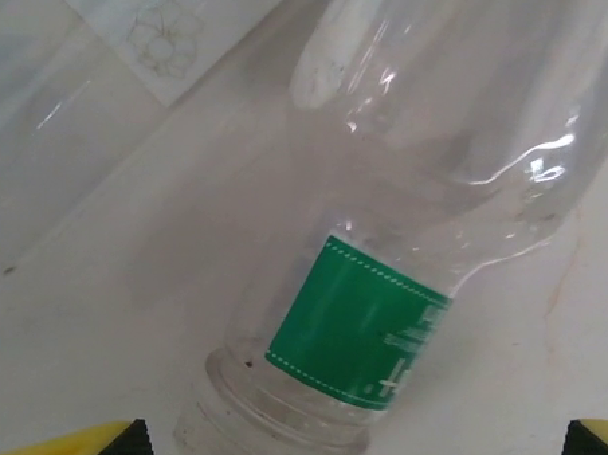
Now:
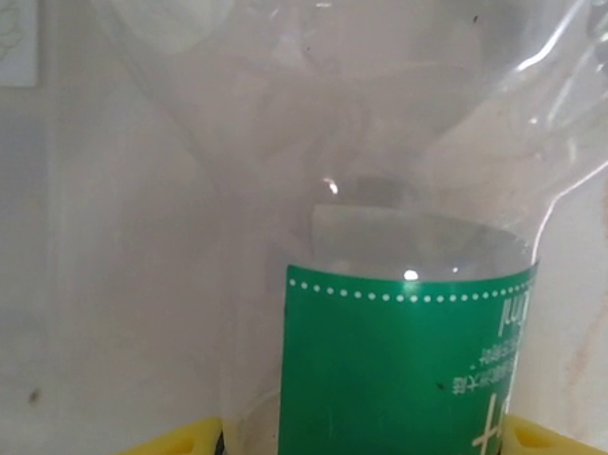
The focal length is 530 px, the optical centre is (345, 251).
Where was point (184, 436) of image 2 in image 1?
moved
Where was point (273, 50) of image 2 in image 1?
[372, 72]
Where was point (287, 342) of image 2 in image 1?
moved
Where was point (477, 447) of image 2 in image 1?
on the gripper
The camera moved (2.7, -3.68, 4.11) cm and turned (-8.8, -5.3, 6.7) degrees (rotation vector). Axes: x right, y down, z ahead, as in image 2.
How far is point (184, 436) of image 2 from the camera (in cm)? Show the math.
Match in image 1: it moved, so can't triangulate
Estimated depth ≈ 7.8 cm
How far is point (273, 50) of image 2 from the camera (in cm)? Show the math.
Match in image 1: (372, 72)
Lens distortion: small
With the camera's turn undone = (372, 72) rotated by (8.8, 5.3, -6.7) degrees = (397, -31)
Disparity in x = 397 - 273 = 124 px
Pixels from centre = 397 - 345 = 52 px
Depth = (focal length * move right - pixels from centre * move ahead) / disparity = (530 * 2.7 - 52 * 4.11) / 124 = (1431 - 213.72) / 124 = 1217.28 / 124 = 9.8 cm
